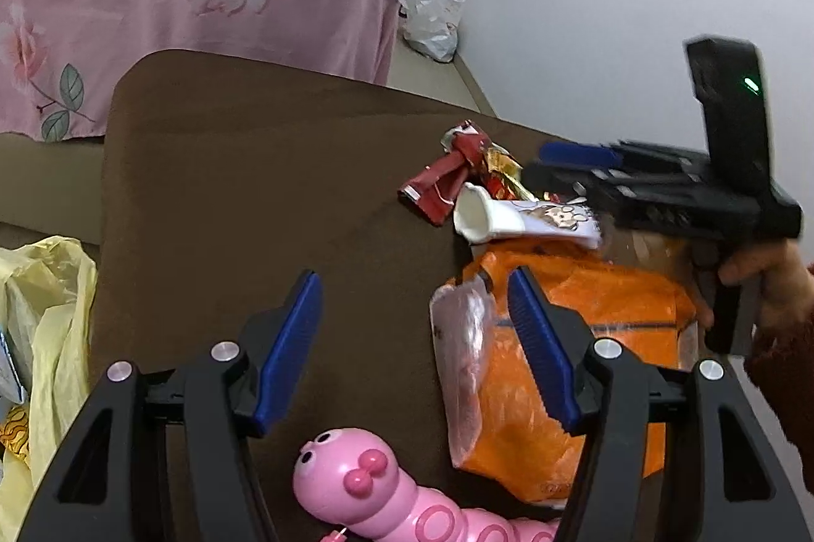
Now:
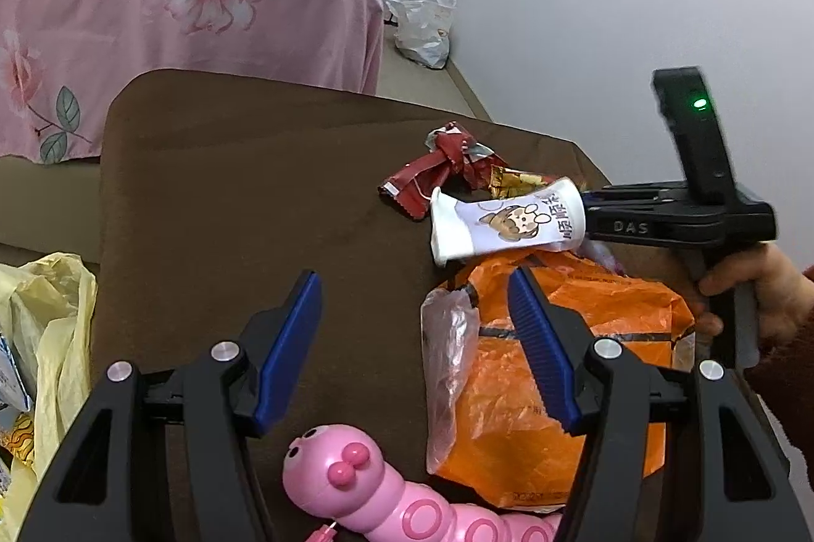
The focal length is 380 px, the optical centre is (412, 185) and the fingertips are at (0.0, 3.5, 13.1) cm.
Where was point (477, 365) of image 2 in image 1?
[494, 355]
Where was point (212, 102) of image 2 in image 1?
[223, 85]
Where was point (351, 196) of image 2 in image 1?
[365, 194]
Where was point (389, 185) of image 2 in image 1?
[410, 189]
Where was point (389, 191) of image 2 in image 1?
[410, 195]
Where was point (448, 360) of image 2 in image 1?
[468, 345]
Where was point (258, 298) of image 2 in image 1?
[267, 296]
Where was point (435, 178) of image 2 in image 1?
[453, 181]
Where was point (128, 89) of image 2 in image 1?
[135, 69]
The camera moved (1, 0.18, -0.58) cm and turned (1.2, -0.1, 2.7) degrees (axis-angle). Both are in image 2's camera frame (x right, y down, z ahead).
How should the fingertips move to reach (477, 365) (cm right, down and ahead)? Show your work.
Match in image 1: (494, 355)
Lens distortion: too large to triangulate
Estimated depth ≈ 13.6 cm
Right of the camera ≈ 2.6 cm
Down from the camera ≈ 7.1 cm
Offset = (right, down, depth) - fingertips = (2.6, 7.1, 13.6) - (0.0, 3.5, 13.1) = (2.6, 3.6, 0.5) cm
Between the fingers? no
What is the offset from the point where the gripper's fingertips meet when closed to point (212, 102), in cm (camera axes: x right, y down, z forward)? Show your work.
Match in image 1: (223, 85)
Lens distortion: too large to triangulate
Estimated depth ≈ 25.4 cm
Right of the camera ≈ -15.1 cm
Down from the camera ≈ -6.3 cm
Offset = (right, down, depth) - fingertips = (-15.1, -6.3, 25.4) - (0.0, 3.5, 13.1) = (-15.1, -9.8, 12.3) cm
Between the fingers? no
